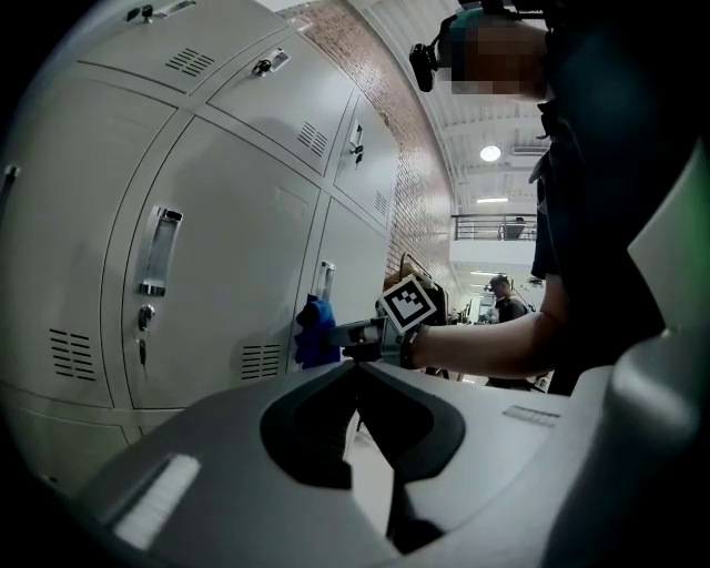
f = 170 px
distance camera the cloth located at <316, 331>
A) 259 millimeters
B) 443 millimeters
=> A) 259 millimeters
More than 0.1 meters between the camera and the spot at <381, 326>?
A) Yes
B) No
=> A) Yes
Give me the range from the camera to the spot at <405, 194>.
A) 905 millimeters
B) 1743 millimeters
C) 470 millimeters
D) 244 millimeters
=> B) 1743 millimeters
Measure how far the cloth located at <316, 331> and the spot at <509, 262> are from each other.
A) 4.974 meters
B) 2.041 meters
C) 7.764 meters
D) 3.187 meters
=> A) 4.974 meters
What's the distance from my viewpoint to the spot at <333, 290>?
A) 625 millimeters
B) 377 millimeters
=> B) 377 millimeters
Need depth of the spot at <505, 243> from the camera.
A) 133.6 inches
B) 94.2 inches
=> A) 133.6 inches
